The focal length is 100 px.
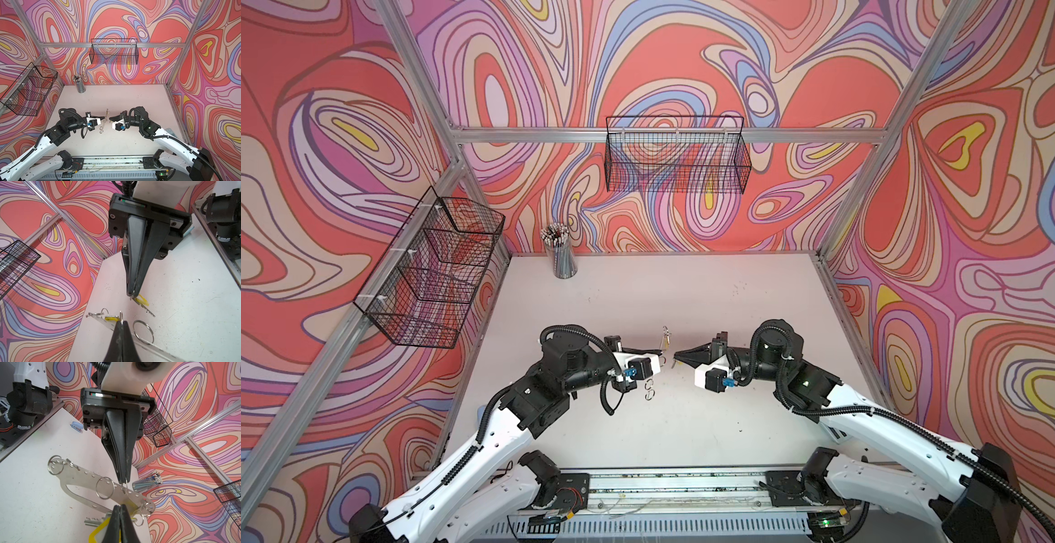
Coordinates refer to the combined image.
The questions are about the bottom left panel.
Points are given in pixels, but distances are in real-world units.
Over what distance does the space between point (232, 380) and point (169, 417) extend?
13.97 inches

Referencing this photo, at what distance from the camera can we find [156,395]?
0.60 meters

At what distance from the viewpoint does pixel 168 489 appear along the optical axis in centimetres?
68.4

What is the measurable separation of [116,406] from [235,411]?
928 millimetres

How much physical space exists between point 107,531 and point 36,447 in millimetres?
398

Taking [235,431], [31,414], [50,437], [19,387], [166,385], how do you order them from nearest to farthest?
1. [19,387]
2. [31,414]
3. [50,437]
4. [166,385]
5. [235,431]

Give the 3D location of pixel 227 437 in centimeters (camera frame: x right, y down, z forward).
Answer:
(63.5, -8.1, 61.6)

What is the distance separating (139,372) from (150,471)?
83.6cm

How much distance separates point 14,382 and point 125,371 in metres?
0.35

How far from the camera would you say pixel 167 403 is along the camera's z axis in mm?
632

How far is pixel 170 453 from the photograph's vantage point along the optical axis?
816mm

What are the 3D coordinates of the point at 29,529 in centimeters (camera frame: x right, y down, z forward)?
(-21.5, 17.1, 23.2)

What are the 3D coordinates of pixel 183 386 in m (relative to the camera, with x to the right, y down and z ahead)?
(0.354, -0.350, 0.580)

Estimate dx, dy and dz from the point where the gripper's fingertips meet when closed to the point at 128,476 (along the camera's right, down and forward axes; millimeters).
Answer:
(13, -25, 19)

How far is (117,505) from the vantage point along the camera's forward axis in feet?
0.29

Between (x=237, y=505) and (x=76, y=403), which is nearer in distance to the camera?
(x=237, y=505)

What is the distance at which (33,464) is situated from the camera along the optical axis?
0.31 meters

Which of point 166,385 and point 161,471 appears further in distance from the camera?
point 161,471

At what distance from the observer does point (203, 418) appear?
0.71m

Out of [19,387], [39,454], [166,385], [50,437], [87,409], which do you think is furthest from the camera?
[166,385]

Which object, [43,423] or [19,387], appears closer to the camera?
[19,387]

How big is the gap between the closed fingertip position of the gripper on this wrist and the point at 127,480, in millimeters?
30

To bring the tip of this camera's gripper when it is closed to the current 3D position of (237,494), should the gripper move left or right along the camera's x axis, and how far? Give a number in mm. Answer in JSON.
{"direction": "right", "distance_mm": 498}

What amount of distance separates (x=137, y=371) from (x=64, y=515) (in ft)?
1.23

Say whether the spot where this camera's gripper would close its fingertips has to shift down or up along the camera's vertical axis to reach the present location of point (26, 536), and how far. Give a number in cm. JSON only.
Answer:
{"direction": "down", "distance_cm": 12.9}

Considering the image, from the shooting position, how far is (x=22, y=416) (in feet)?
0.98

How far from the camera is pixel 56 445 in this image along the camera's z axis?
1.324 feet
